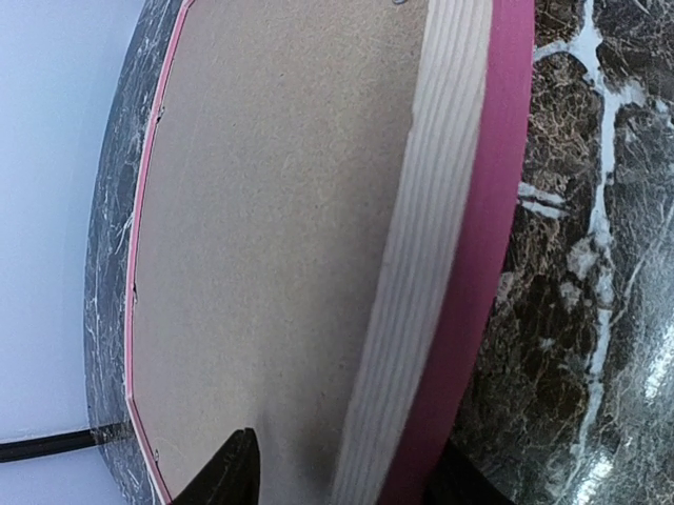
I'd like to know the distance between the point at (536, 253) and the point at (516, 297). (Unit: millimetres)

18 millimetres

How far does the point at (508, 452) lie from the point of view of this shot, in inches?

4.7 inches

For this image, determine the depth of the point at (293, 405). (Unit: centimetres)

13.5 centimetres

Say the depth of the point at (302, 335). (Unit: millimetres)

137 millimetres

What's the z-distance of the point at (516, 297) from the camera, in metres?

0.123 metres

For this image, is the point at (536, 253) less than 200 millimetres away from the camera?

yes

